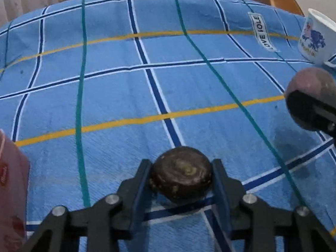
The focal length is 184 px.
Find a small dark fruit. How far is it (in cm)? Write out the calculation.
Position in the image: (182, 176)
Edge pixels: (156, 158), (208, 190)
Size in pixels = √((208 - 156)² + (190 - 158)²) = 61 px
Physical size ≈ 3.7 cm
Depth = focal length × physical size / size in pixels = 184 × 3.7 / 61 = 11.2 cm
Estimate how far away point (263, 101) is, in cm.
18.8
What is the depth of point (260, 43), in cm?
29.8
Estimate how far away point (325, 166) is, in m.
0.14
